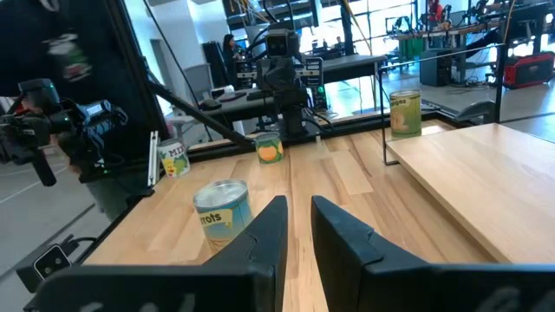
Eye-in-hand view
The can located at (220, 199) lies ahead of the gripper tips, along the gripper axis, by 8 in.
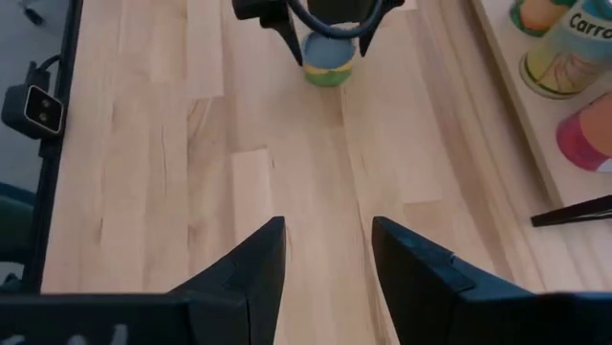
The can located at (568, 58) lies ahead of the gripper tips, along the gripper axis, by 8 in.
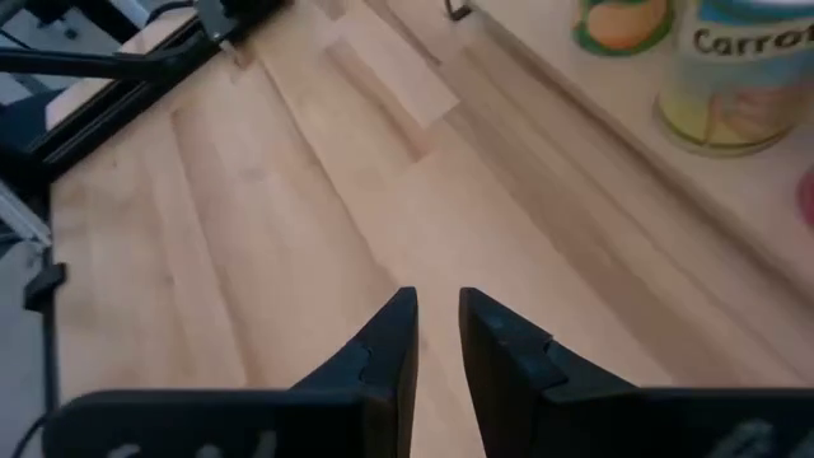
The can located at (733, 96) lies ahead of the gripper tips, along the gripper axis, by 4 in.
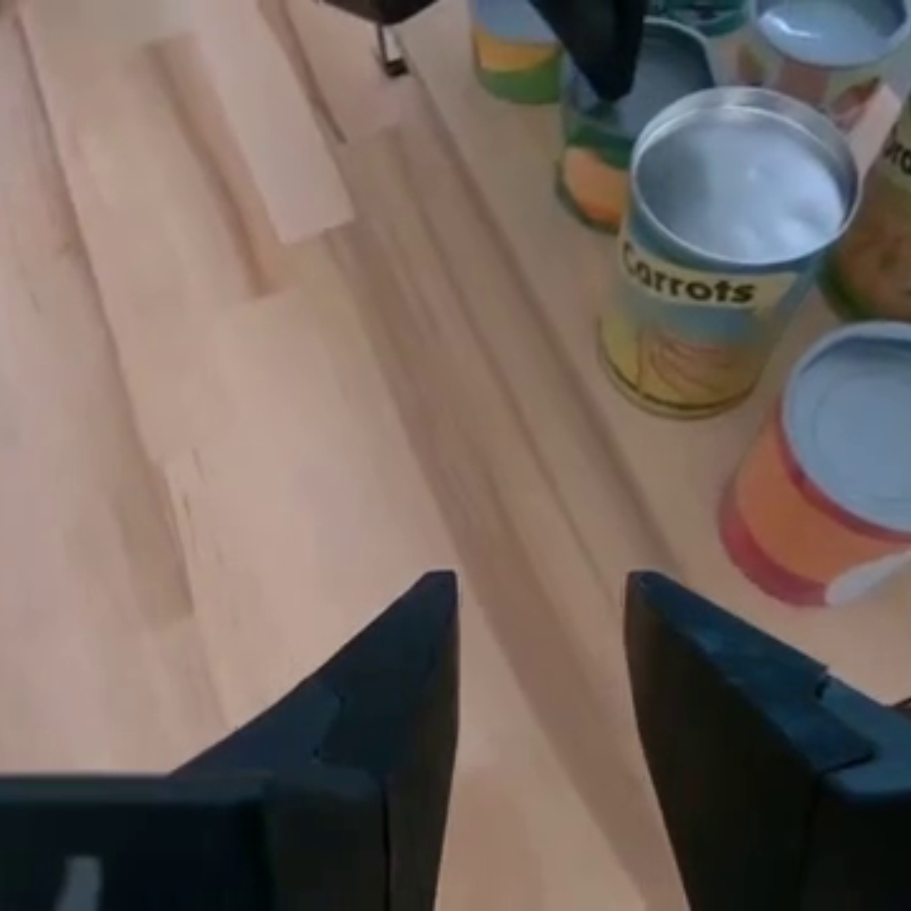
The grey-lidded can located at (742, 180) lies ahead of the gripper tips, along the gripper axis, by 7 in.
